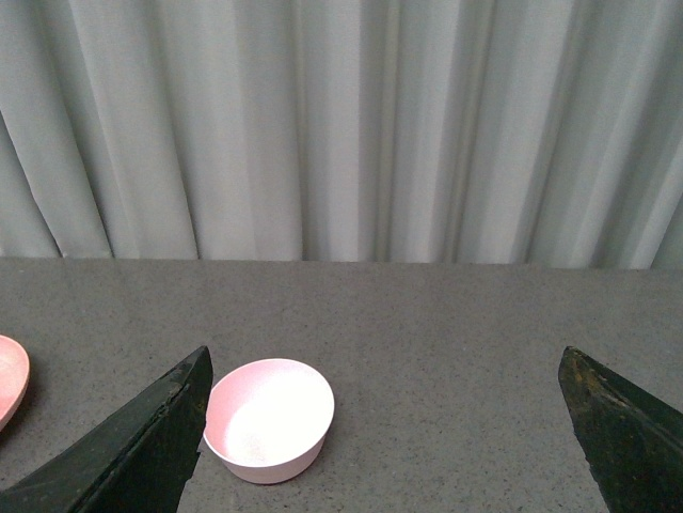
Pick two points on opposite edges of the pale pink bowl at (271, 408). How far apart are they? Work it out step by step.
True size ~ 12.3 cm
Edge pixels: (252, 481), (283, 359)
Size in the image = sqrt((283 - 252)**2 + (481 - 359)**2) = 126 px
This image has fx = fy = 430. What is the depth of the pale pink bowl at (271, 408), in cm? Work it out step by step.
Distance from the camera = focal length * true size / size in the image = 430 * 12.3 / 126 = 42.0 cm
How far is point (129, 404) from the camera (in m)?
0.078
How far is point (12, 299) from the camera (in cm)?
60.8
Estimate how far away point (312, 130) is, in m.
0.623
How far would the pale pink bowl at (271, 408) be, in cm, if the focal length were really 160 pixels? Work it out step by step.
Distance from the camera = focal length * true size / size in the image = 160 * 12.3 / 126 = 15.6 cm
